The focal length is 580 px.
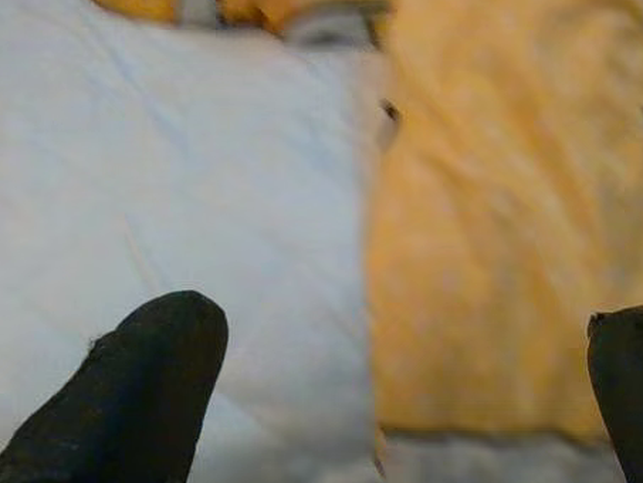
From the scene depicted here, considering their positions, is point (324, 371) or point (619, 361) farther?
point (324, 371)

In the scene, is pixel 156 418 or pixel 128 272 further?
pixel 128 272

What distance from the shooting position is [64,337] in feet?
1.021

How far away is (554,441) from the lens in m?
0.308

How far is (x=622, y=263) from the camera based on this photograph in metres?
0.305

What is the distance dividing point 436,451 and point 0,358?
238 mm

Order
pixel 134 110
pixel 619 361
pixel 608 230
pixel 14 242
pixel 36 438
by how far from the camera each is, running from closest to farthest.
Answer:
pixel 36 438, pixel 619 361, pixel 608 230, pixel 14 242, pixel 134 110

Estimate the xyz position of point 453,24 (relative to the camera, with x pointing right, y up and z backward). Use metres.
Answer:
(0.083, 0.134, -0.362)

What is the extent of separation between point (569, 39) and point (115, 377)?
0.328 metres

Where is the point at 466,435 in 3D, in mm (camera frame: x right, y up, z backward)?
(80, -107, -308)

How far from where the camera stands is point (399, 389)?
0.305 m

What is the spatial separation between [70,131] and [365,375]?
0.888ft

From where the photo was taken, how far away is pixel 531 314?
11.71 inches

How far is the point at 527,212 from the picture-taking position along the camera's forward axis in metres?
0.304

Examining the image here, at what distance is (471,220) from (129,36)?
35.0 centimetres

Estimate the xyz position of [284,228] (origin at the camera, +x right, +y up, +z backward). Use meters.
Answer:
(-0.021, 0.008, -0.350)

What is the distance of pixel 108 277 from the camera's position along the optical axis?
331 millimetres

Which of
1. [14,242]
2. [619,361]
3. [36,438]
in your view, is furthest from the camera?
[14,242]

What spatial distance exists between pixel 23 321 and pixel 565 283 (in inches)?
11.42

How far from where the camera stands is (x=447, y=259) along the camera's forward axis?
30.7cm

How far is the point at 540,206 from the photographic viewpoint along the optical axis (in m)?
0.304

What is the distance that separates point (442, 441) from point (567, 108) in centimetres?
19.6

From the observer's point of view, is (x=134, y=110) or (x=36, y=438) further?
(x=134, y=110)
